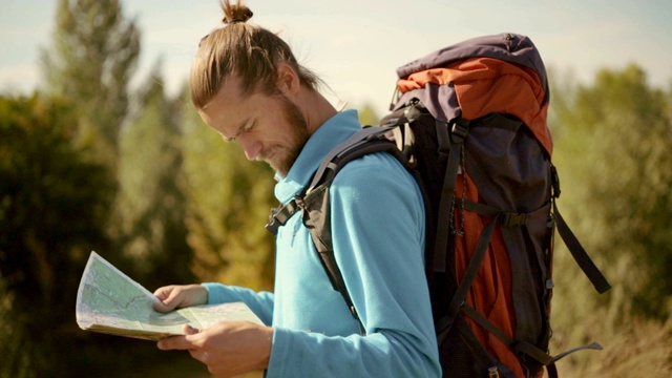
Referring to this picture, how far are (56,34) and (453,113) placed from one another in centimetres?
1659

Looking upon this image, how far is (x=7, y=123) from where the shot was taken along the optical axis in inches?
256

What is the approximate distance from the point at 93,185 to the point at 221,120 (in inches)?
251

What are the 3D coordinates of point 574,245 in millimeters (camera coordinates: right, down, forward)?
(755, 178, 2016)

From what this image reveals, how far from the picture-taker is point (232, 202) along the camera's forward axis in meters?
8.43

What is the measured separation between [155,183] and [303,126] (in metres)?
9.72

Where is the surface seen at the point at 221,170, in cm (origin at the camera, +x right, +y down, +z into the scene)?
(-152, -24, 843)

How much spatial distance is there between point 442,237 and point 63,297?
21.7 feet

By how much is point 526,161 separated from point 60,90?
53.4ft

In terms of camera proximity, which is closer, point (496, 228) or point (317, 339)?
point (317, 339)

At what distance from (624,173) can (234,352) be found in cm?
415

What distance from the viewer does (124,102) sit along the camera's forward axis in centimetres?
1830

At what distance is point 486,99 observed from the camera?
1765mm

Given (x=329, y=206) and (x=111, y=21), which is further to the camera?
(x=111, y=21)

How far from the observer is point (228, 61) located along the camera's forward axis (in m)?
1.69

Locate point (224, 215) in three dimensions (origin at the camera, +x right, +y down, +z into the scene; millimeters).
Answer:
(-1496, 358, 8523)

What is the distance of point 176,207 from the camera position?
1094 centimetres

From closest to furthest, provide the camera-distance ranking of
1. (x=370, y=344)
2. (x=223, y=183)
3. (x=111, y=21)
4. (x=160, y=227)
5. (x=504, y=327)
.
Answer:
(x=370, y=344), (x=504, y=327), (x=223, y=183), (x=160, y=227), (x=111, y=21)

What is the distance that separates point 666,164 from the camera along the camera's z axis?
4574mm

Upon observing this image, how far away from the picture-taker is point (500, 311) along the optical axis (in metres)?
1.67

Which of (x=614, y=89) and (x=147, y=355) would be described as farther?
(x=147, y=355)

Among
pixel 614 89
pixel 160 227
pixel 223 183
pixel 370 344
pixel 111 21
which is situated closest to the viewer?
pixel 370 344

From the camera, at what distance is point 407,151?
1733 millimetres
